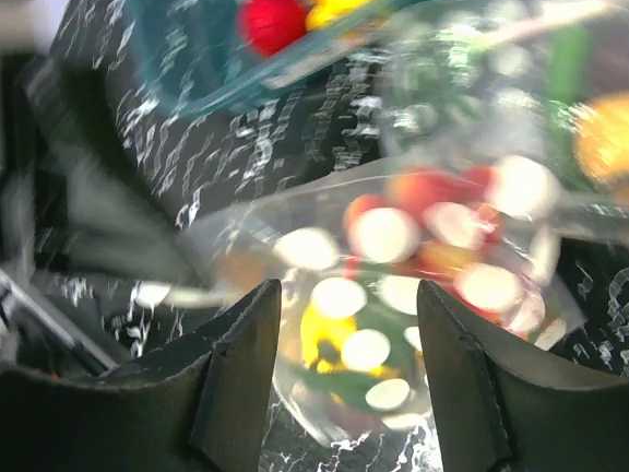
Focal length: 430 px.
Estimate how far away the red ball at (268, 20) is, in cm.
43.0
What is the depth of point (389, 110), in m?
0.42
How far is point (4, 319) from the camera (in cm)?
60.8
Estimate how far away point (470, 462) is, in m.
0.09
